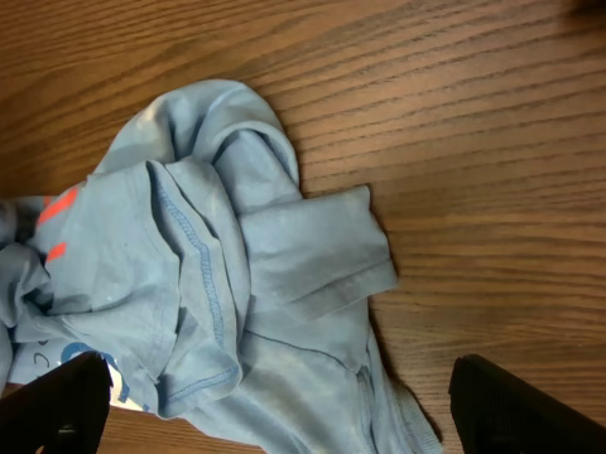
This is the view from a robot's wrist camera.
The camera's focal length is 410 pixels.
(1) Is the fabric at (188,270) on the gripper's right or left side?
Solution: left
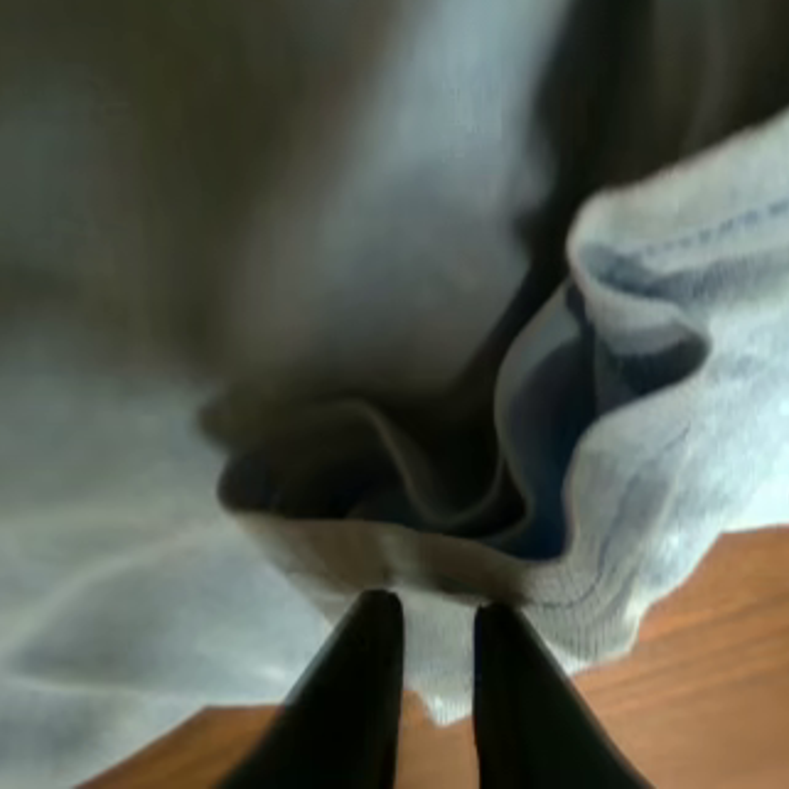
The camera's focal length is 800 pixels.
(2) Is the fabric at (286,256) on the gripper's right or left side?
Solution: left
